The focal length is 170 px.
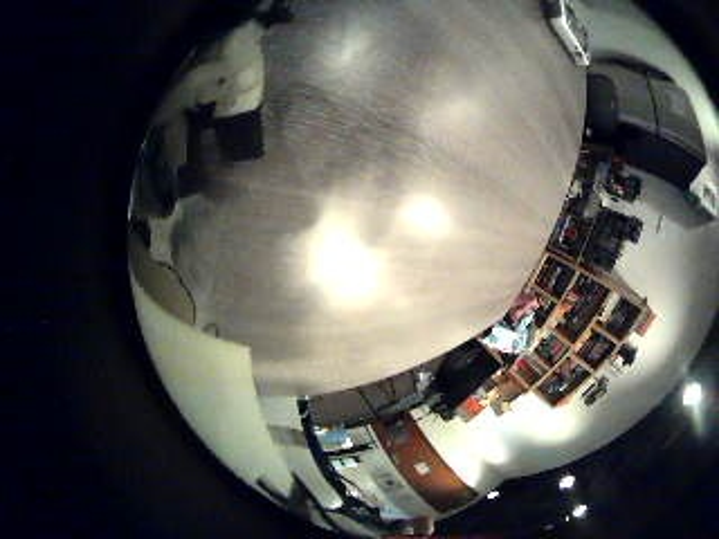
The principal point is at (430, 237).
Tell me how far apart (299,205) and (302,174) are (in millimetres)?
21

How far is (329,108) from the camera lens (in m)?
0.079

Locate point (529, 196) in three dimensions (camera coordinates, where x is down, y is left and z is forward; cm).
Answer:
(-6.4, -15.2, 23.6)

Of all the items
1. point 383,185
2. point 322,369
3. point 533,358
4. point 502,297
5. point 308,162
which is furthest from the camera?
point 533,358

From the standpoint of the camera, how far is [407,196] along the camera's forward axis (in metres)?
0.134

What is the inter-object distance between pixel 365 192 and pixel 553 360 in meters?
2.247

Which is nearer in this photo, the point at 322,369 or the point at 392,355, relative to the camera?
the point at 322,369

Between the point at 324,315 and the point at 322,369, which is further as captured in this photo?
the point at 322,369

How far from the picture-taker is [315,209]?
10.1 cm

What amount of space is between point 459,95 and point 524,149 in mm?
122

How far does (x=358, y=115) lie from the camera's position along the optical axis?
0.090m

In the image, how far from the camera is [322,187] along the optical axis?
0.098 metres

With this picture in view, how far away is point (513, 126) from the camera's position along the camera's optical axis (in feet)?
0.537

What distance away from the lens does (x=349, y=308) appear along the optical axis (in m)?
0.146

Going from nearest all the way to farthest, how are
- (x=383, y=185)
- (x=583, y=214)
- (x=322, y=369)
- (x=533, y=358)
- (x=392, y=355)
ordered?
(x=383, y=185) → (x=322, y=369) → (x=392, y=355) → (x=583, y=214) → (x=533, y=358)

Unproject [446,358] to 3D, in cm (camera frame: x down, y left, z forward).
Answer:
(181.3, -21.8, 218.7)

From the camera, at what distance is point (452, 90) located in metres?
0.113

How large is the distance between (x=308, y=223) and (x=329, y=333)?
0.119 metres

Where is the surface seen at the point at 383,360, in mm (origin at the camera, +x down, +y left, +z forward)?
(181, 71, 208)

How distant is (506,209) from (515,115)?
0.121 m

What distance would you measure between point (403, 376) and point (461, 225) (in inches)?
95.18

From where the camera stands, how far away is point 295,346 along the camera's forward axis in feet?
0.412

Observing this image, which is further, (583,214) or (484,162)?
(583,214)
